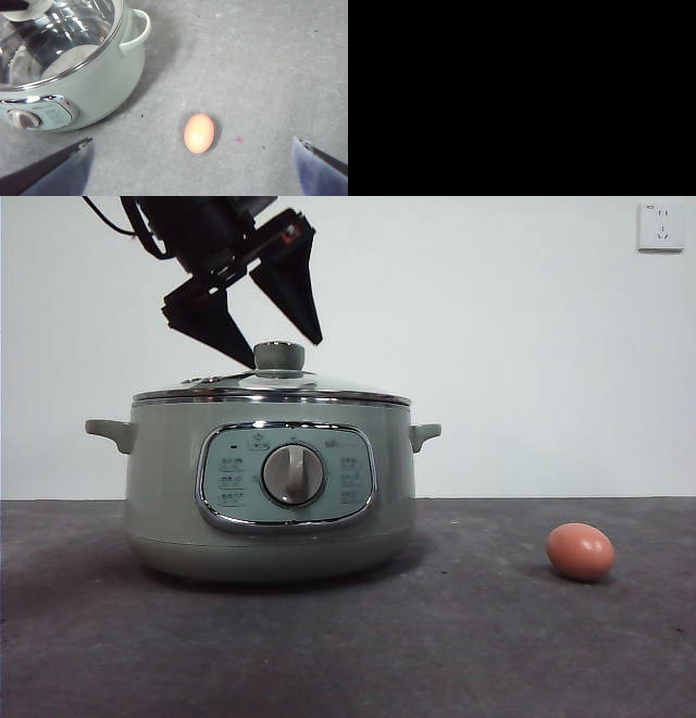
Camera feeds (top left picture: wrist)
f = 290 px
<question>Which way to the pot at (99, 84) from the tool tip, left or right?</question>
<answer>left</answer>
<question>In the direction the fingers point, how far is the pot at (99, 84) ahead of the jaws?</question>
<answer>25.1 centimetres</answer>
